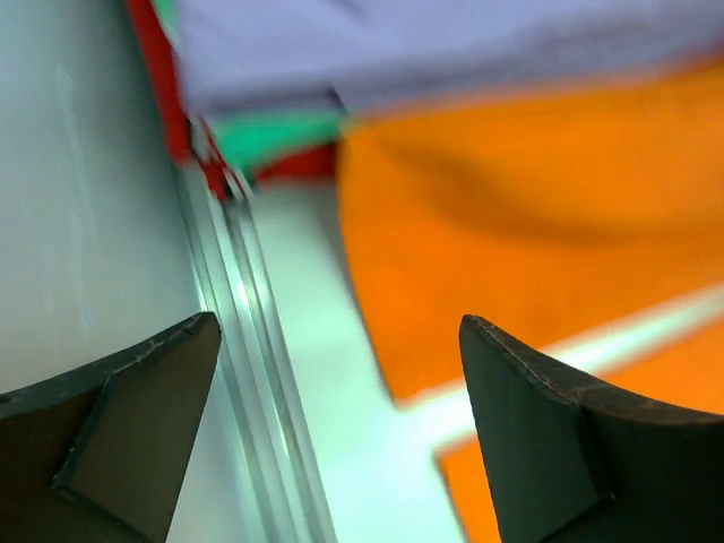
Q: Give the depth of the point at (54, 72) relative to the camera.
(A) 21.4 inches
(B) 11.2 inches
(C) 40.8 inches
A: B
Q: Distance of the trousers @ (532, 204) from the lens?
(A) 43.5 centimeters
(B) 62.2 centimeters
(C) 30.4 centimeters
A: C
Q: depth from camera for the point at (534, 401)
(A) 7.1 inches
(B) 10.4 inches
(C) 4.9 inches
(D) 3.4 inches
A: D
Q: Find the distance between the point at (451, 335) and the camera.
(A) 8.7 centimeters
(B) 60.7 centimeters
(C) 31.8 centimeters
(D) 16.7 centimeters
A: C
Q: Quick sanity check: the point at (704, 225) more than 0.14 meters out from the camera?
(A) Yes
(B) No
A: A
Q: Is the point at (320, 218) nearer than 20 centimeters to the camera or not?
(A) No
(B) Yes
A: A
